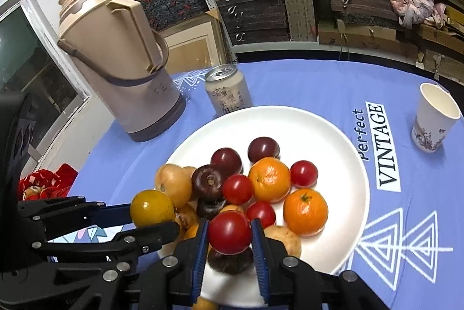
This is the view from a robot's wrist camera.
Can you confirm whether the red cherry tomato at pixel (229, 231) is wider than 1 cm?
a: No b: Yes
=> b: Yes
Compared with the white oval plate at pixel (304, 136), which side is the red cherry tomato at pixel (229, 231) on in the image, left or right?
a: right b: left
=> b: left
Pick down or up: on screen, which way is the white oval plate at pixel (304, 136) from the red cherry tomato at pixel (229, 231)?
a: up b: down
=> a: up
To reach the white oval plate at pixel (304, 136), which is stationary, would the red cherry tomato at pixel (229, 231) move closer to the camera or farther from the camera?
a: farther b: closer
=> a: farther
